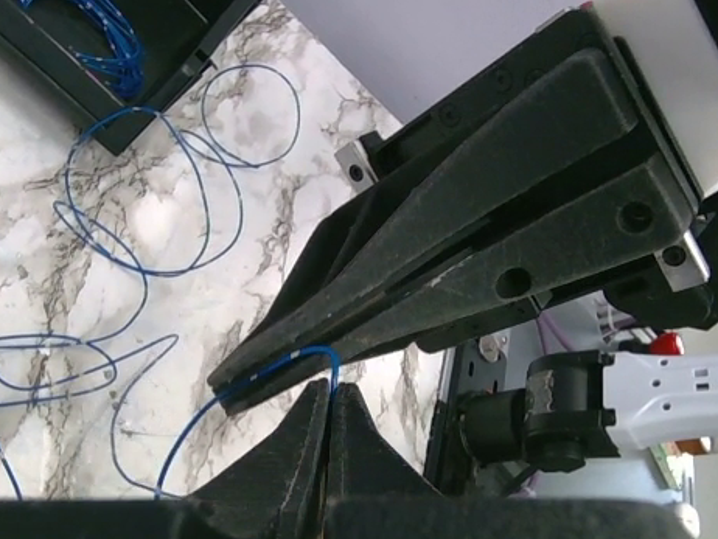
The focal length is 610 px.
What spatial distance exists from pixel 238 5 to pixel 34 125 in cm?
14.7

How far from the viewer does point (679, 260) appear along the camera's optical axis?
0.528ft

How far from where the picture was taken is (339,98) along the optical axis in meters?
0.579

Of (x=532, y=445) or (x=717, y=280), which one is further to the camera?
(x=532, y=445)

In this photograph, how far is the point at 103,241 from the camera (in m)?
0.374

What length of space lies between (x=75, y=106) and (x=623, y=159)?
316 millimetres

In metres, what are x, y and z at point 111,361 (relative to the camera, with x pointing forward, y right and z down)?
(0.353, -0.145, 0.054)

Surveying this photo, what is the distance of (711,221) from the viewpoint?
0.784 ft

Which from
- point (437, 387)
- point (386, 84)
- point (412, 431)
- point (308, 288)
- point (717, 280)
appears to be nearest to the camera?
point (308, 288)

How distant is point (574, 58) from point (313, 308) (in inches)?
3.27

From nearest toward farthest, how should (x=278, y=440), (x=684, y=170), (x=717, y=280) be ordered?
(x=278, y=440) < (x=684, y=170) < (x=717, y=280)

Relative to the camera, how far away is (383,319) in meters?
0.154

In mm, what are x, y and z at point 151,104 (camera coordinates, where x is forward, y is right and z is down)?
(360, -120, -95)

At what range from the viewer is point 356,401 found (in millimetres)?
126

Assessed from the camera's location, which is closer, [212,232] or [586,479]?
[212,232]

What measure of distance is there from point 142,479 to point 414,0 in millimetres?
471

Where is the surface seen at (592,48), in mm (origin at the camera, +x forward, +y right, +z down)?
(138, 52, -49)

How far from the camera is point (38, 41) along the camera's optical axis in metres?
0.341

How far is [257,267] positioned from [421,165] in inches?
11.32

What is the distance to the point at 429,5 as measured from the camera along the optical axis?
1.903 ft

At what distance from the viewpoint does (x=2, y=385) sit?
31.0cm

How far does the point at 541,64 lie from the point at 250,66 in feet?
1.301
